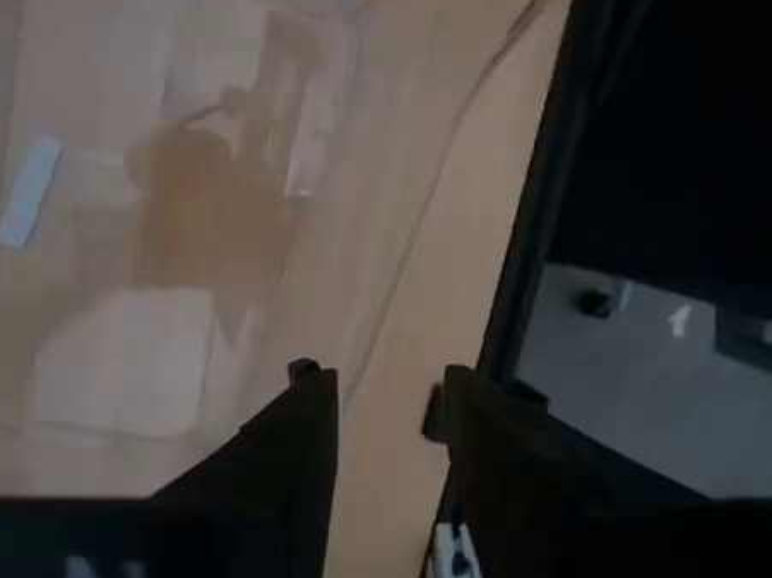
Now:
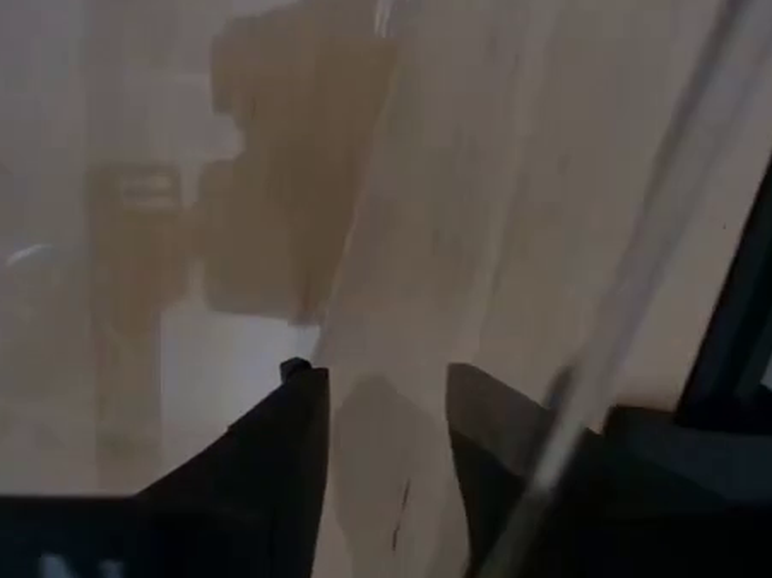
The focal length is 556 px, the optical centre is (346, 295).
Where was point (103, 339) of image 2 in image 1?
[126, 326]
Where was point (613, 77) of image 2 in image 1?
[423, 202]
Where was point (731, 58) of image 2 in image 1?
[479, 199]
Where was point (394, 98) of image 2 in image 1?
[311, 202]
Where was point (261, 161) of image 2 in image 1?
[236, 228]
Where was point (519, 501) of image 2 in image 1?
on the gripper
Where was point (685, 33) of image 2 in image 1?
[457, 185]
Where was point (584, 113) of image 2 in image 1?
[408, 219]
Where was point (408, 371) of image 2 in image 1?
[309, 359]
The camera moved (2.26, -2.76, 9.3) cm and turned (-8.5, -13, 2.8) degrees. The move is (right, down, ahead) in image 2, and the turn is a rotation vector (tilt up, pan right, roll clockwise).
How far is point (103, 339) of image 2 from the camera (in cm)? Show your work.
In image 1: (126, 326)
Lens distortion: small
With the camera's turn undone = (126, 326) rotated by (8.5, 13, -2.8) degrees = (262, 251)
Parallax in x = 262 - 103 = 159 px
Pixels from centre = 262 - 346 = -84 px
Depth = (focal length × move right - pixels from centre × move ahead) / parallax = (556 × 2.26 - (-84) × 9.3) / 159 = (1256.56 - (-781.2)) / 159 = 2037.76 / 159 = 12.8 cm
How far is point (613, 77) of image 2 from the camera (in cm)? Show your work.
In image 1: (423, 202)
Lens distortion: small
With the camera's turn undone = (423, 202) rotated by (8.5, 13, -2.8) degrees = (557, 98)
Parallax in x = 557 - 613 = -56 px
Pixels from centre = 557 - 346 = 211 px
Depth = (focal length × move right - pixels from centre × move ahead) / parallax = (556 × 2.26 - 211 × 9.3) / (-56) = (1256.56 - 1962.3) / (-56) = -705.74 / (-56) = 12.6 cm
